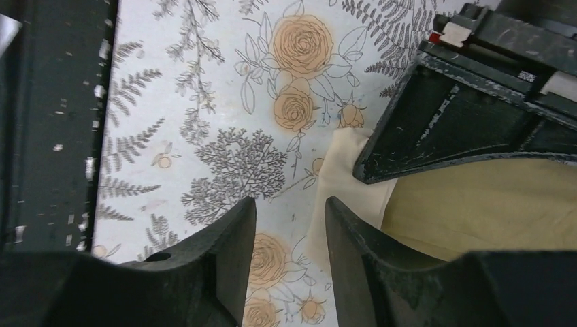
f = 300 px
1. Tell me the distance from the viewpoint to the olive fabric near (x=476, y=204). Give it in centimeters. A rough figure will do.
approx. 21 centimeters
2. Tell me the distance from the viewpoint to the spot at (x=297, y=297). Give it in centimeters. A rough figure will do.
approx. 21 centimeters
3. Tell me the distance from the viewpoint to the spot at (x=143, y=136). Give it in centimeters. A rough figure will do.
approx. 19 centimeters
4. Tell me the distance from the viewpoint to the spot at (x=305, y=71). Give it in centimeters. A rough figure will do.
approx. 19 centimeters
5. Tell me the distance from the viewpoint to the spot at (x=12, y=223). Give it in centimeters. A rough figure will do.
approx. 18 centimeters
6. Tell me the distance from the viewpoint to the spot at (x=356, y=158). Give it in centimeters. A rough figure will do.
approx. 19 centimeters
